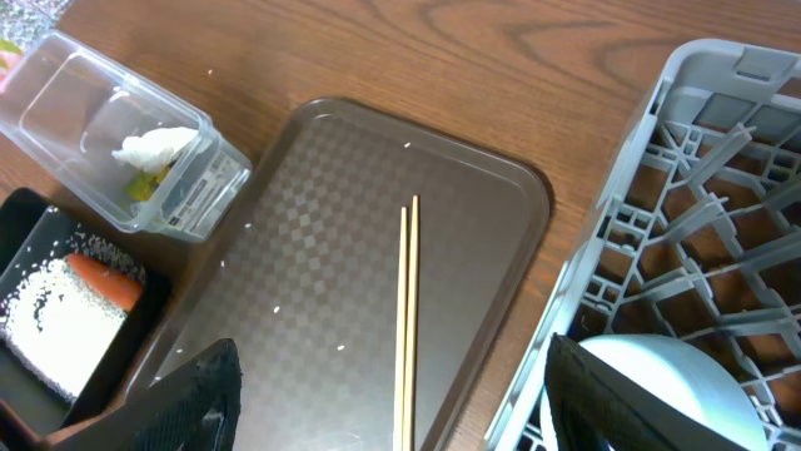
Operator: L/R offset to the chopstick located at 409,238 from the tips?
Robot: Right 1.1 centimetres
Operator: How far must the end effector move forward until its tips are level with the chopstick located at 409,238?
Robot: 28.0 centimetres
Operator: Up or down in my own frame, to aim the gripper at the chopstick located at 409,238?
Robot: Down
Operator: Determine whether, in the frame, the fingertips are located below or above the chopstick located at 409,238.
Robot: Below
